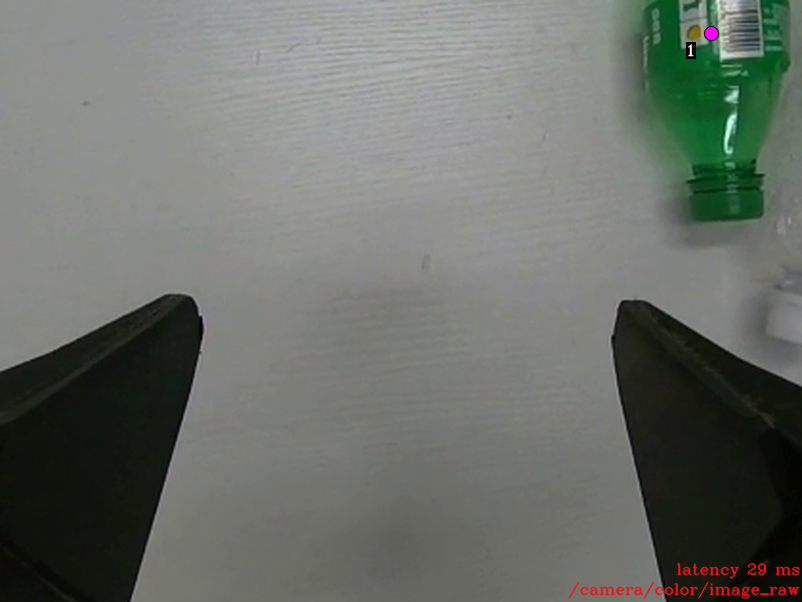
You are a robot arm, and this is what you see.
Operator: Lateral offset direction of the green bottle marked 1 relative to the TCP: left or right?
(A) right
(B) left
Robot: (A) right
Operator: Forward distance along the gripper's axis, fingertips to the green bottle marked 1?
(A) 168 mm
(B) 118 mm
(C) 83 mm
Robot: (A) 168 mm
